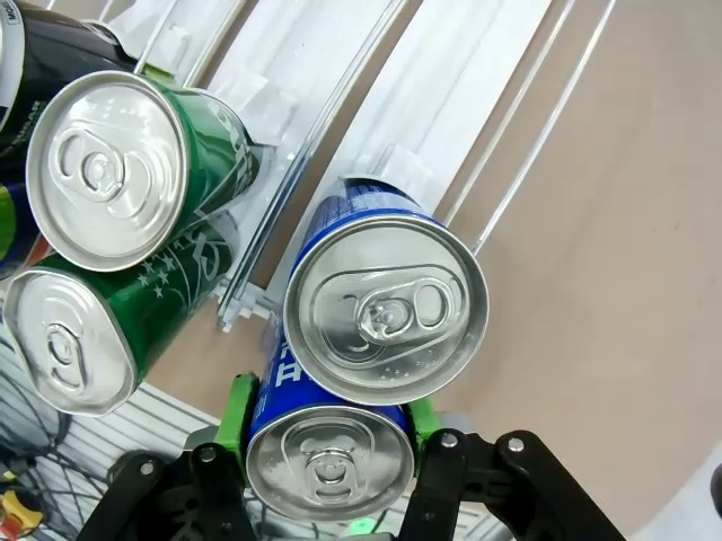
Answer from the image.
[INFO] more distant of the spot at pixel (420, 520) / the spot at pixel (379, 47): spot at pixel (379, 47)
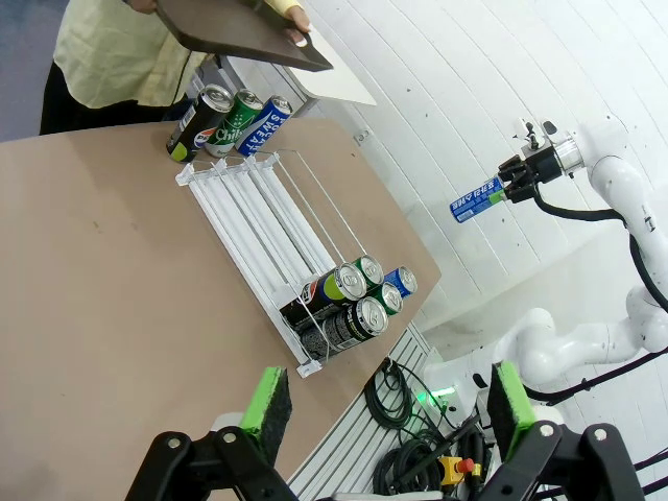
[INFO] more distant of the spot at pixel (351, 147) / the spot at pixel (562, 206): spot at pixel (562, 206)
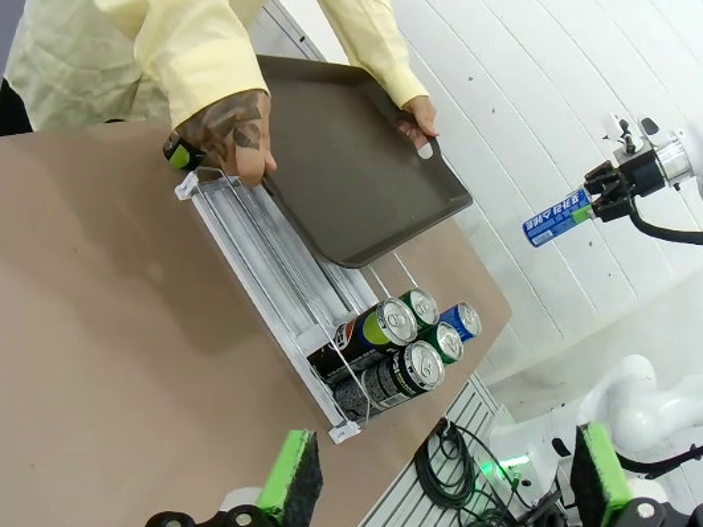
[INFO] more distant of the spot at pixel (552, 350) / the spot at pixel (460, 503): spot at pixel (552, 350)
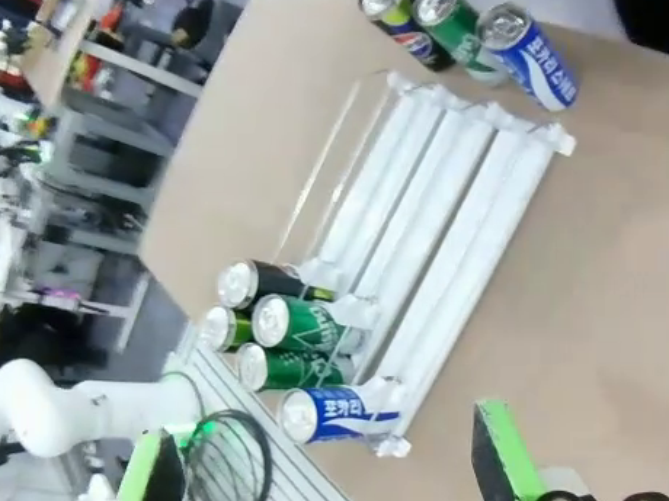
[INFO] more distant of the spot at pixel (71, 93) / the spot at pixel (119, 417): spot at pixel (71, 93)
